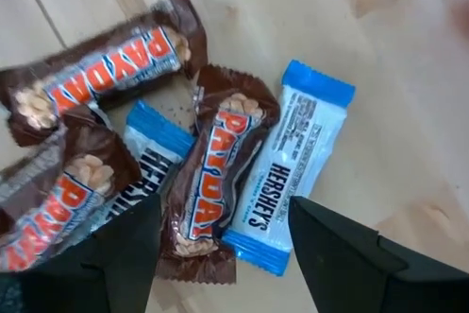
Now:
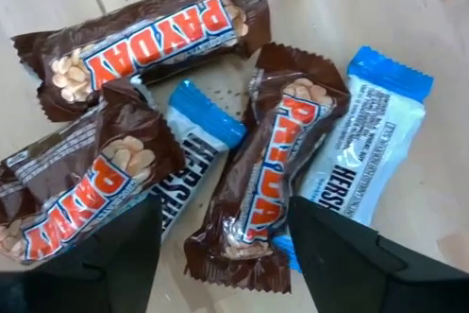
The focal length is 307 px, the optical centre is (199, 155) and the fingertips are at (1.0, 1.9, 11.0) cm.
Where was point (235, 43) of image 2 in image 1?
[179, 66]
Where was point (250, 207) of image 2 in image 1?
[193, 208]
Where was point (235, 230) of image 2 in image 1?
[182, 229]
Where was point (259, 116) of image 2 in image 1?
[200, 128]
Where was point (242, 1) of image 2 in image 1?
[183, 30]
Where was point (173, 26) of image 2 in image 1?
[122, 55]
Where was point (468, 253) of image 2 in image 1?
[404, 233]
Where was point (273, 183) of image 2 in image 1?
[212, 186]
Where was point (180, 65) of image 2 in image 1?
[134, 89]
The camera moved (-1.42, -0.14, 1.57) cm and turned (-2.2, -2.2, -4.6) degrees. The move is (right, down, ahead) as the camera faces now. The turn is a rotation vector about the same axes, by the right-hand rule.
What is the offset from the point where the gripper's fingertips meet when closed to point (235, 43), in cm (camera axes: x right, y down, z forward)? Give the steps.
In image 1: (179, 66)
Lens distortion: small
With the camera's turn undone = (179, 66) rotated by (2.2, 2.2, 4.6) degrees = (198, 52)
Parallax in x = 198 - 235 = -37 px
Pixels from centre = 198 - 199 = -1 px
Depth = (focal length * move right - pixels from centre * move ahead) / parallax = (307 * (-1.42) - (-1) * 1.57) / (-37) = (-435.94 - (-1.57)) / (-37) = -434.37 / (-37) = 11.7 cm
Right of the camera = (x - centre x) * depth / focal length = (235 - 199) * 11.7 / 307 = 1.4 cm
Down from the camera = (y - centre y) * depth / focal length = (43 - 155) * 11.7 / 307 = -4.3 cm
From the fingertips = (right, down, depth) - fingertips = (1.4, -4.3, 11.7) - (1.0, 1.9, 11.0) = (0.4, -6.2, 0.7) cm
Between the fingers? no
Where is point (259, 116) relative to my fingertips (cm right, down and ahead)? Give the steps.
In image 1: (200, 128)
Lens distortion: small
With the camera's turn undone = (200, 128) rotated by (2.2, 2.2, 4.6) degrees = (214, 117)
Parallax in x = 214 - 259 = -45 px
Pixels from centre = 214 - 199 = 15 px
Depth = (focal length * move right - pixels from centre * move ahead) / parallax = (307 * (-1.42) - 15 * 1.57) / (-45) = (-435.94 - 23.55) / (-45) = -459.49 / (-45) = 10.2 cm
Right of the camera = (x - centre x) * depth / focal length = (259 - 199) * 10.2 / 307 = 2.0 cm
Down from the camera = (y - centre y) * depth / focal length = (116 - 155) * 10.2 / 307 = -1.3 cm
From the fingertips = (right, down, depth) - fingertips = (2.0, -1.3, 10.2) - (1.0, 1.9, 11.0) = (1.0, -3.2, -0.8) cm
Between the fingers? no
